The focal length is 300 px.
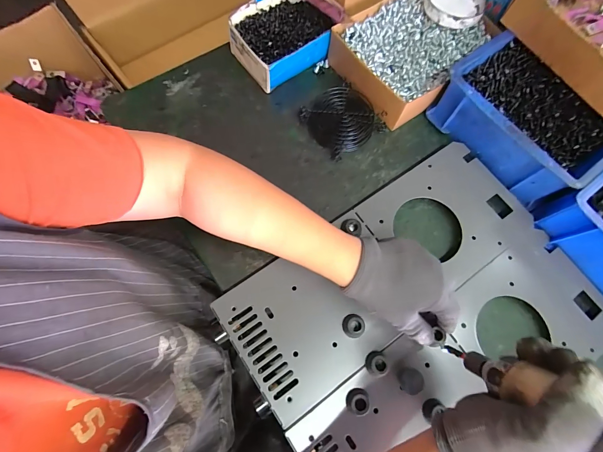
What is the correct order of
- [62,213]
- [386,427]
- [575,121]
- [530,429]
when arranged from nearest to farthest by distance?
[530,429], [62,213], [386,427], [575,121]

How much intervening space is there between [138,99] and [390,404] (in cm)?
50.6

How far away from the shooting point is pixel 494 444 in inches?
7.16

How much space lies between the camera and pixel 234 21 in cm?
43.7

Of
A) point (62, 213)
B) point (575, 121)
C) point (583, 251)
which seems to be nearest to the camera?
point (62, 213)

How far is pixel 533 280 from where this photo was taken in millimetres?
366

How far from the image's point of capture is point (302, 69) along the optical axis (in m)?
0.464

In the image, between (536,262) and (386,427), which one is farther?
(536,262)

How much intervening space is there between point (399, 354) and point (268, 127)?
1.113 feet

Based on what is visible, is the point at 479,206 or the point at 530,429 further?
the point at 479,206

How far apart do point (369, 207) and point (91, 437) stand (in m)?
0.335

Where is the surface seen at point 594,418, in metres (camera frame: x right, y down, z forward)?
(0.149, 0.098, 0.154)

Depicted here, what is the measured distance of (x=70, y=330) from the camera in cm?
20.0

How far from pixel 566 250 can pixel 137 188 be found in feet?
1.573

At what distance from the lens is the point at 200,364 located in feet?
1.226

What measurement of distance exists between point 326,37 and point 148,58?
1.814ft

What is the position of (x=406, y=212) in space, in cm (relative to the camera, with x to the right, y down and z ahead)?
(14.1, -1.8, 40.6)

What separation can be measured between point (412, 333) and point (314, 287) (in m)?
0.113

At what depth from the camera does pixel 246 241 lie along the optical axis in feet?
1.028

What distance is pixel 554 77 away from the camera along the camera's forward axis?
40.8 centimetres

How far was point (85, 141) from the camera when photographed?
0.211 meters

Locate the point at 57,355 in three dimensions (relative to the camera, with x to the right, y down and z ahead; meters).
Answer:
(-0.154, 0.082, 0.192)

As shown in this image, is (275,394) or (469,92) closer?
(275,394)
